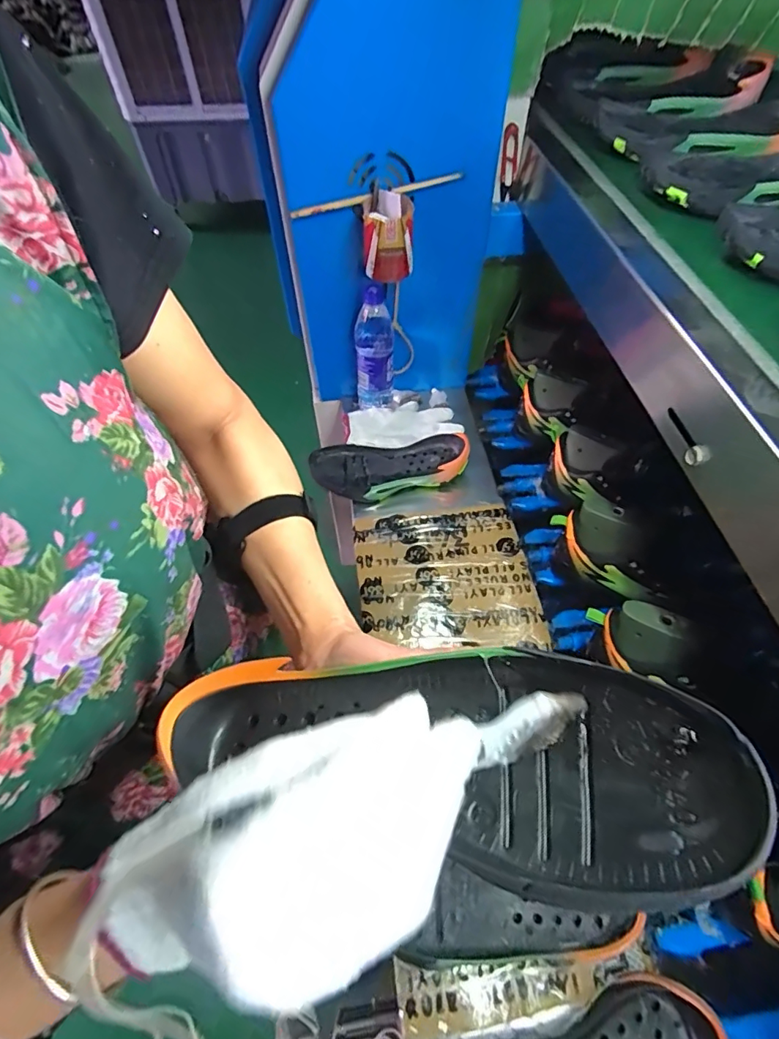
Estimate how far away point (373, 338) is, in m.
0.779
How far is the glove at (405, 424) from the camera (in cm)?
85.7
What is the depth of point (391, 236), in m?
0.629
